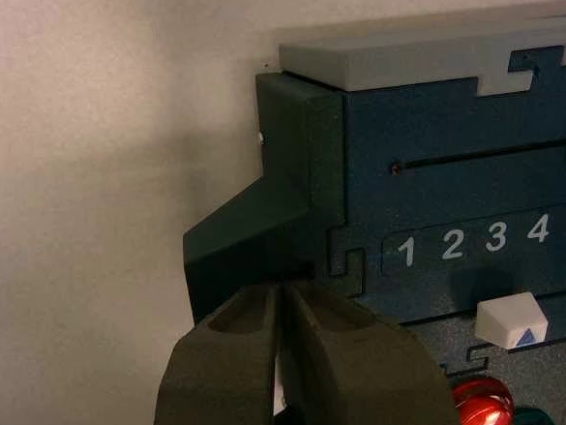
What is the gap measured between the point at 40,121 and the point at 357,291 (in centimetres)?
11.7

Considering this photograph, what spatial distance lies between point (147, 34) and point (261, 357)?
0.107 metres

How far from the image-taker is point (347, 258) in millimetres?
125

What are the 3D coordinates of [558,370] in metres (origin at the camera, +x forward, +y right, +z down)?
(0.169, 0.106, 0.061)

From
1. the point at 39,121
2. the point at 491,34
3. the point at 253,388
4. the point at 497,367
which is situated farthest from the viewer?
the point at 497,367

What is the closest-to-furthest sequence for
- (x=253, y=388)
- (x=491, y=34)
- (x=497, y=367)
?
(x=253, y=388) → (x=491, y=34) → (x=497, y=367)

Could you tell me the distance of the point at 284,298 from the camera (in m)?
0.120

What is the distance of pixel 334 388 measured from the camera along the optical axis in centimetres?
7.4

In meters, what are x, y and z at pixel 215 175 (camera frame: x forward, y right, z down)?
(0.151, -0.025, -0.013)

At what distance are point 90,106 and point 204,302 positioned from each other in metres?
0.075

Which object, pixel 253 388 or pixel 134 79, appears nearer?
pixel 253 388

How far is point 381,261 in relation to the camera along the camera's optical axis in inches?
5.03

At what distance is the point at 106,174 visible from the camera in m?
0.143

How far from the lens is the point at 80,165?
14.0 centimetres

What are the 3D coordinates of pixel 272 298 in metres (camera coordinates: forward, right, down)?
(0.109, -0.003, 0.022)

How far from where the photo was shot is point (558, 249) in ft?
0.470

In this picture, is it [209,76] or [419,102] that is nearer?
[419,102]

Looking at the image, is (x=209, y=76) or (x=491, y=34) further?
(x=209, y=76)

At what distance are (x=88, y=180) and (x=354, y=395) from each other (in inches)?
4.52

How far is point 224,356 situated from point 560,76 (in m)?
0.114

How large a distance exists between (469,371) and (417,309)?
0.132 feet

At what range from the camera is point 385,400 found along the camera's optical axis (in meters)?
0.071

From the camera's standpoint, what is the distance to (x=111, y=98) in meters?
0.134
